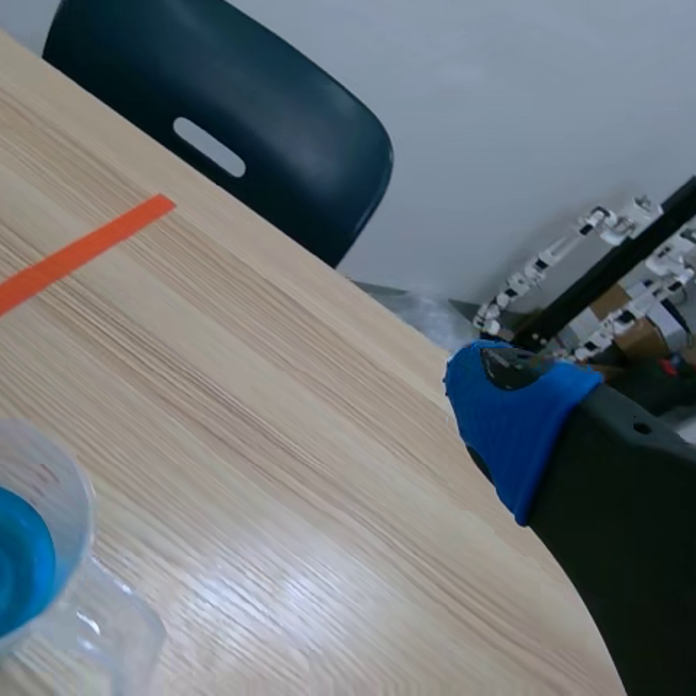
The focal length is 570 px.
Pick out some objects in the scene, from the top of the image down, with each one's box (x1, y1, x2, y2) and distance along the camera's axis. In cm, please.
1. dark blue chair: [44, 0, 393, 267], 60.3 cm
2. cardboard box: [590, 284, 631, 322], 168.1 cm
3. cardboard box: [615, 318, 671, 361], 178.2 cm

